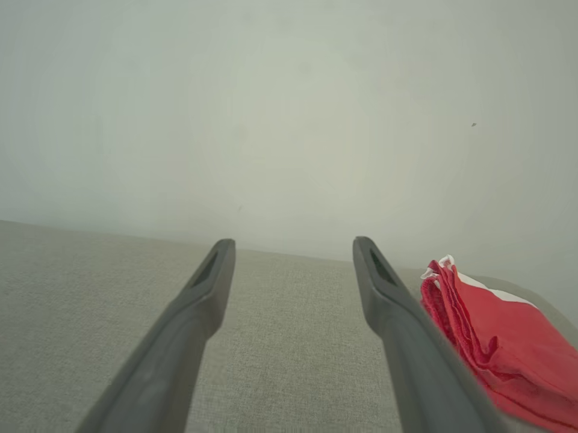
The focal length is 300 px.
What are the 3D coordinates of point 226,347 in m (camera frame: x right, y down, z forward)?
(-0.057, 0.119, 0.273)

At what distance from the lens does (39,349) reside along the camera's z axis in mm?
256

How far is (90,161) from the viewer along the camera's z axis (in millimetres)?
571

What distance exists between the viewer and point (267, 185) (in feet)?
1.790

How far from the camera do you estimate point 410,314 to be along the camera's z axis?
75 millimetres

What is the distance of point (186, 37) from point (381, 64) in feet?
0.996

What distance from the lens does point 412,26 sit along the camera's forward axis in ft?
1.361

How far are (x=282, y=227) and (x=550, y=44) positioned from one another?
0.512m

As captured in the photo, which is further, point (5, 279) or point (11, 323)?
point (5, 279)

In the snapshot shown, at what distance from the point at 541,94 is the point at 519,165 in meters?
0.112

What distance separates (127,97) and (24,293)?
34.5cm

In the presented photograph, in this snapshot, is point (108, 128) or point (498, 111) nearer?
point (498, 111)

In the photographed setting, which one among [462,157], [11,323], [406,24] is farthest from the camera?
[462,157]

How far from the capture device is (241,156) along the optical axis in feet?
1.732

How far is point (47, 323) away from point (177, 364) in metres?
0.305

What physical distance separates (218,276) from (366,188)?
466 mm

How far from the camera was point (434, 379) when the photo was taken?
0.195 feet

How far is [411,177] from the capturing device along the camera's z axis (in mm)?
505

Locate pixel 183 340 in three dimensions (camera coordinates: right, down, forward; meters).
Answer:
(-0.025, 0.029, 0.071)

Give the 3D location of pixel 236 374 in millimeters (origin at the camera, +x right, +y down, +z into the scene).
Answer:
(-44, 132, 249)

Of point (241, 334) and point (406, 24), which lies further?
point (406, 24)

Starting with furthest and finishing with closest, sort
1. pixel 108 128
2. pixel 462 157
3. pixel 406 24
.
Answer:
pixel 108 128, pixel 462 157, pixel 406 24

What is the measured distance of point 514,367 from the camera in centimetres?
21.8
